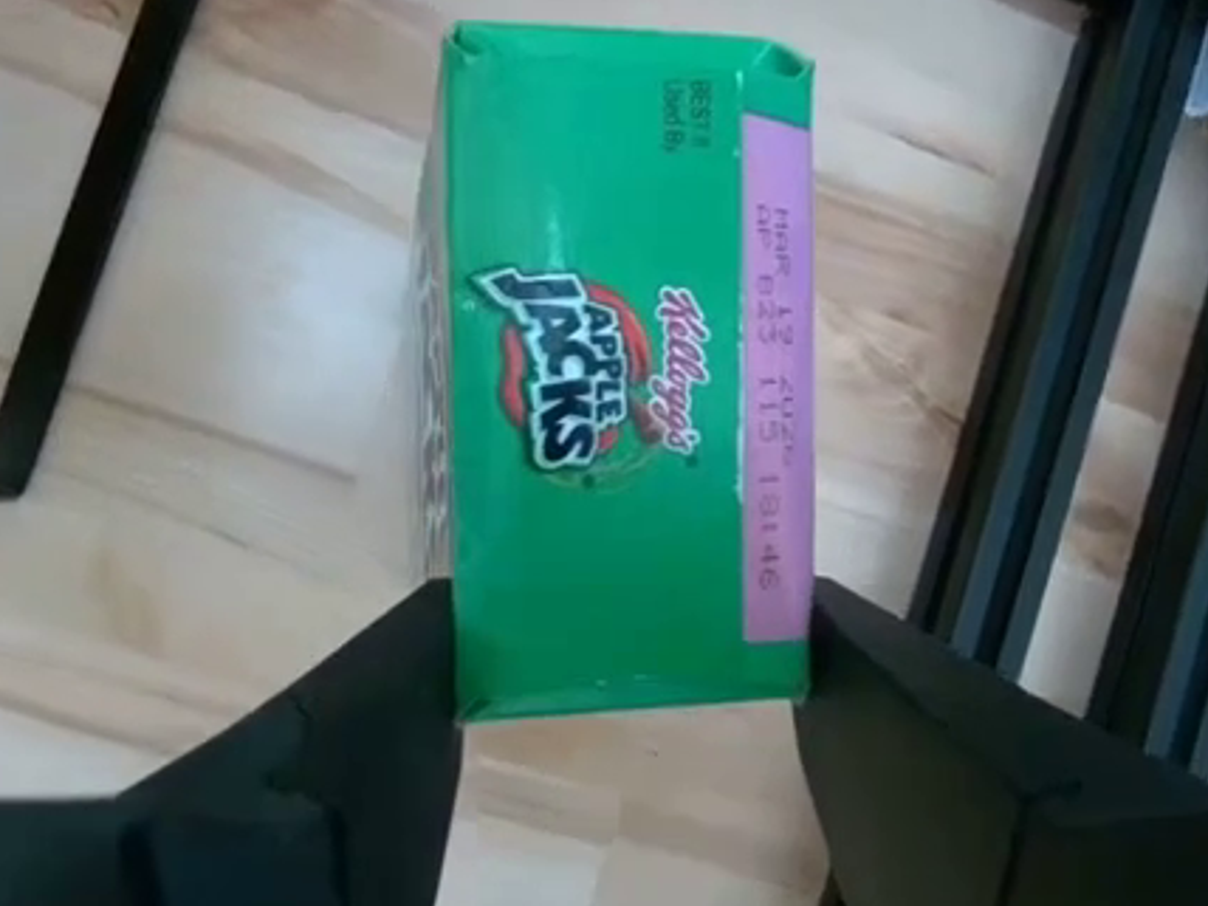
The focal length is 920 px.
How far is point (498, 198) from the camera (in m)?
0.088
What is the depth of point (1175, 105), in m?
0.218
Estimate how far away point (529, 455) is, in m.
0.089
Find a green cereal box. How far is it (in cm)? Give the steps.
Position in the image: (613, 218)
Edge pixels: (613, 32), (613, 707)
Span in pixels = 707 - 32 = 675 px
Physical span: about 6.6 cm
Depth = focal length * physical span / span in pixels = 920 * 6.6 / 675 = 9.0 cm
